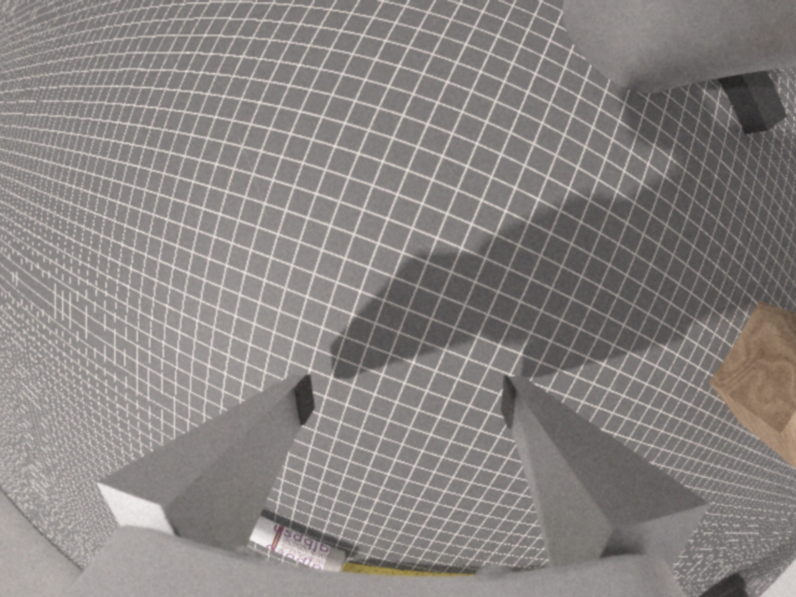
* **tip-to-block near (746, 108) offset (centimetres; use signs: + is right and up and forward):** [16.2, 13.4, 0.7]
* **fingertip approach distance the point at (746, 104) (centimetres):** 0.6
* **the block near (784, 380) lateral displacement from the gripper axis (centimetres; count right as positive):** 17.1
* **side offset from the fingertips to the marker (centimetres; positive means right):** -6.4
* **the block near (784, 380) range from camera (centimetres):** 9.9
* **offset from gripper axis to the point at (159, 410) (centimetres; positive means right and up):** [-13.8, -2.6]
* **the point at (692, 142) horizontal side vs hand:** right
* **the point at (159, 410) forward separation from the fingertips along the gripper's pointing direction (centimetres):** 1.6
